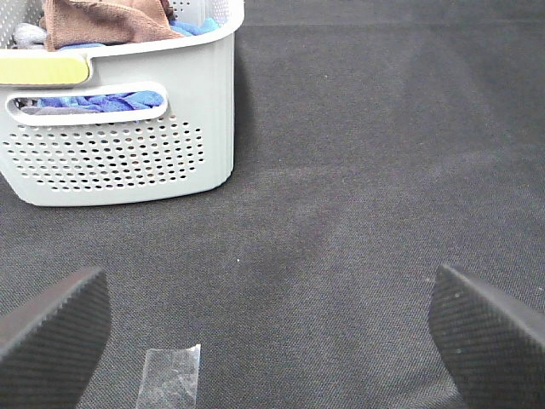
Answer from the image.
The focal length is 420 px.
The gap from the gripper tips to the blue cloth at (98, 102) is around 35.6 centimeters.
